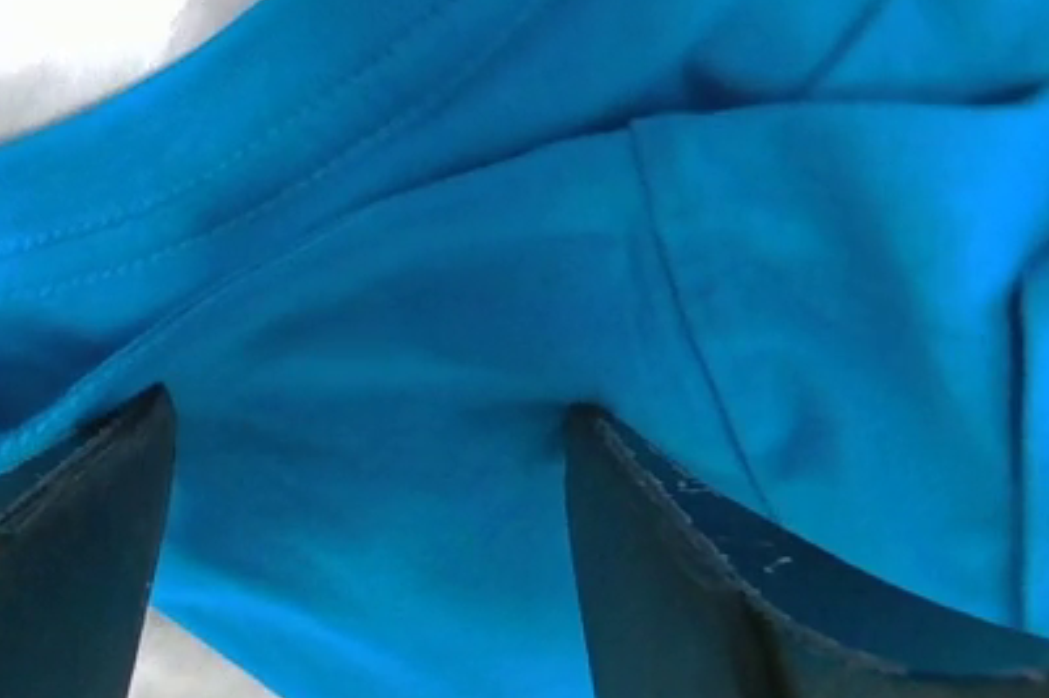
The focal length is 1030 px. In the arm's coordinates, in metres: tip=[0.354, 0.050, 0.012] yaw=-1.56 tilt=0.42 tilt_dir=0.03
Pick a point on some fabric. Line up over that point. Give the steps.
Fabric: at (767, 95)
Where the gripper would land: (366, 417)
Error right in the image ≈ 0.050 m
Error up in the image ≈ 0.048 m
Image right, in the arm's axes = (cos(yaw), sin(yaw)) = (cos(-1.56), sin(-1.56)) = (0.011, -1.000)
Image up, in the arm's axes = (-sin(yaw), cos(yaw)) = (1.000, 0.011)
Move = error right * image right + error up * image up = 0.050 * (0.011, -1.000) + 0.048 * (1.000, 0.011) = (0.049, -0.049) m
Target = tip + move = (0.354, 0.050) + (0.049, -0.049) = (0.403, 0.001) m
Distance to move = sqrt(0.049^2 + (-0.049)^2) = 0.069 m
Lined up already (within 0.02 m)? 0.069 >= 0.02, so no
